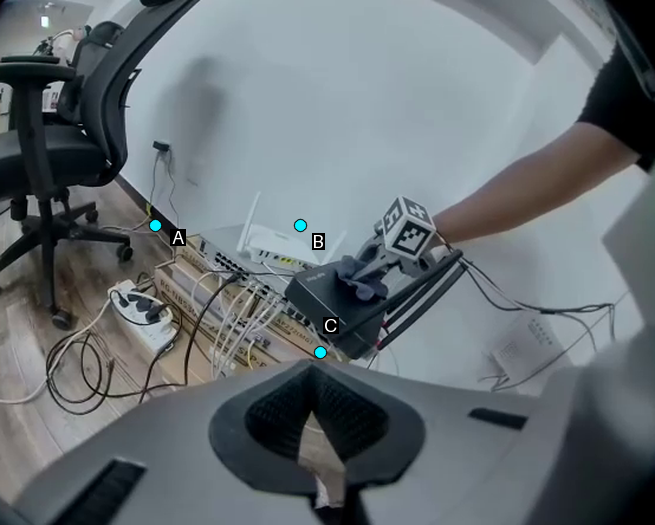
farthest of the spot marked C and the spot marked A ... spot marked A
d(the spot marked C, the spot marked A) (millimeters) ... 1045
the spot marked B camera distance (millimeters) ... 557
